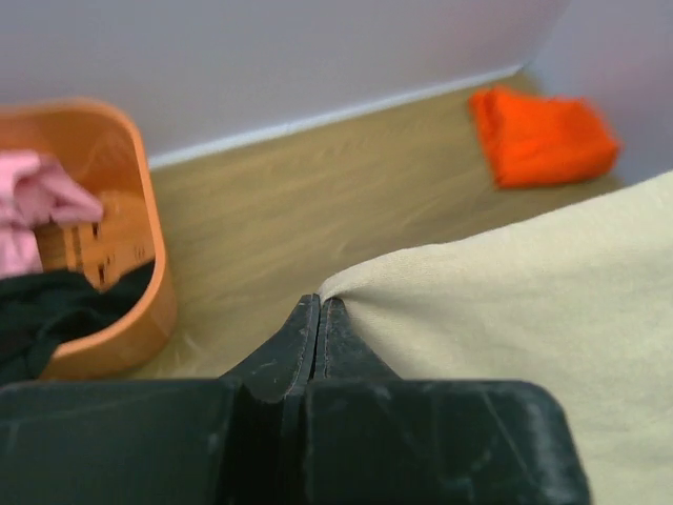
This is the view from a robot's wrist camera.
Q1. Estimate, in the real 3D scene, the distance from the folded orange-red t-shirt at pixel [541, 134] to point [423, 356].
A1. 0.691 m.

